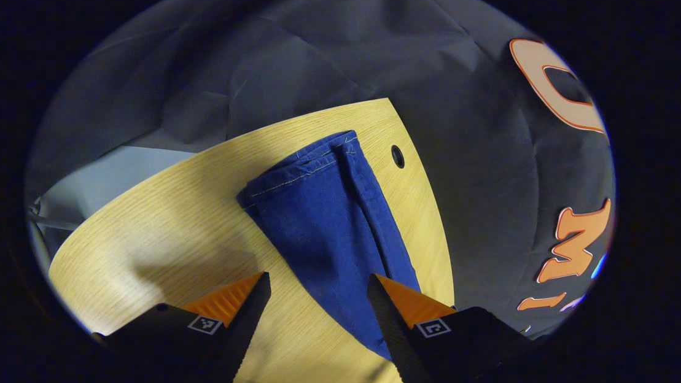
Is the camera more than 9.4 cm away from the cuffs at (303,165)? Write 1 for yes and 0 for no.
1
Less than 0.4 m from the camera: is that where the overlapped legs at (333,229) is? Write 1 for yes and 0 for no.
1
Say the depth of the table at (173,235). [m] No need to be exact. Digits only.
0.11
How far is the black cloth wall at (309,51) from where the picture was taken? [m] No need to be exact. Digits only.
0.42
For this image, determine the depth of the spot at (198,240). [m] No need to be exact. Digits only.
0.12
